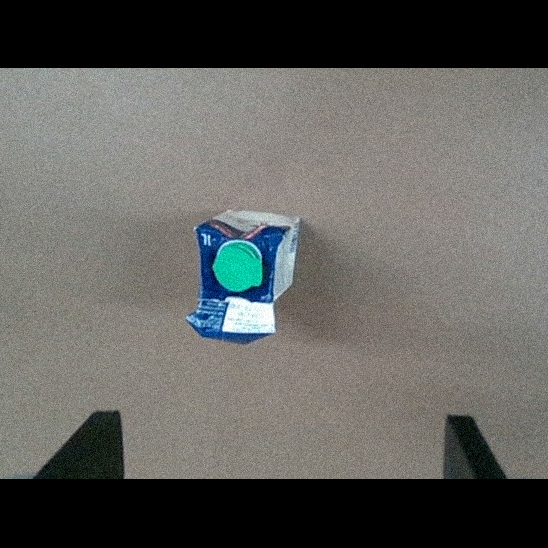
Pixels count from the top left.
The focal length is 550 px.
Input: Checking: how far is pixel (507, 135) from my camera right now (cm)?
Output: about 52.1 cm
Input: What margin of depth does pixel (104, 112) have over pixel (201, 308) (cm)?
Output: about 18.4 cm
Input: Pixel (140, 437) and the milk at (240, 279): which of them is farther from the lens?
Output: pixel (140, 437)
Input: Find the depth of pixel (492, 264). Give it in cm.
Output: about 54.4 cm
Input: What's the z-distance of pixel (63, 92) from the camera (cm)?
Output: about 55.7 cm
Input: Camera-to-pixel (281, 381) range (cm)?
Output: about 58.5 cm
